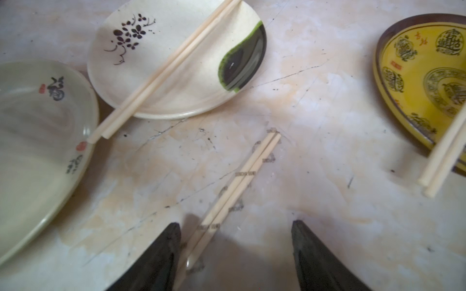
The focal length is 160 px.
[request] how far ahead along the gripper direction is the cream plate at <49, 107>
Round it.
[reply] 7 centimeters
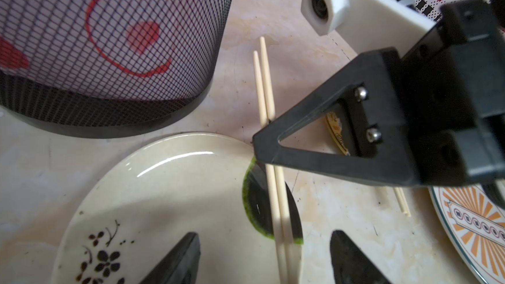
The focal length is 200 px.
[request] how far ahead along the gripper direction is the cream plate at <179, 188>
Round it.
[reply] 6 centimeters
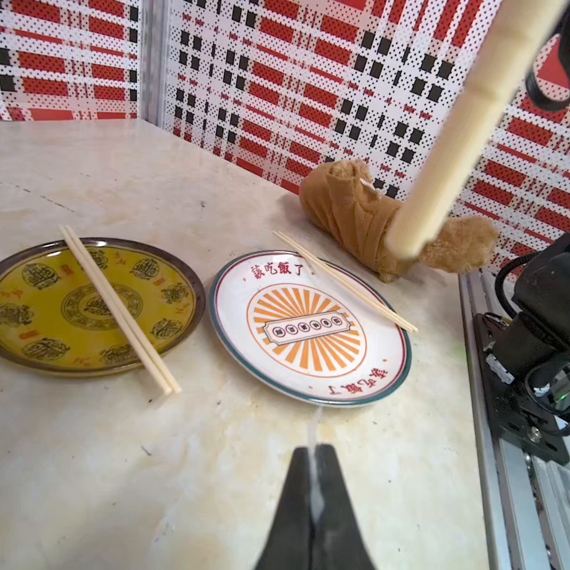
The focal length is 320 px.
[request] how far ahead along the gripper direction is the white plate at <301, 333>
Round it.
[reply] 19 centimeters
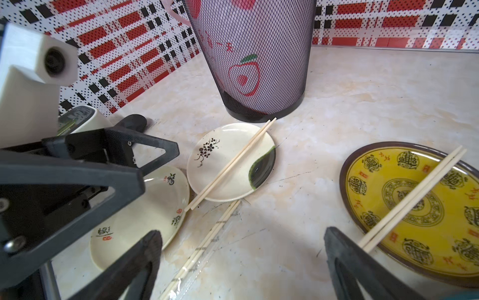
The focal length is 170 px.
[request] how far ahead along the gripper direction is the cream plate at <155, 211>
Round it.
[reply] 13 centimeters
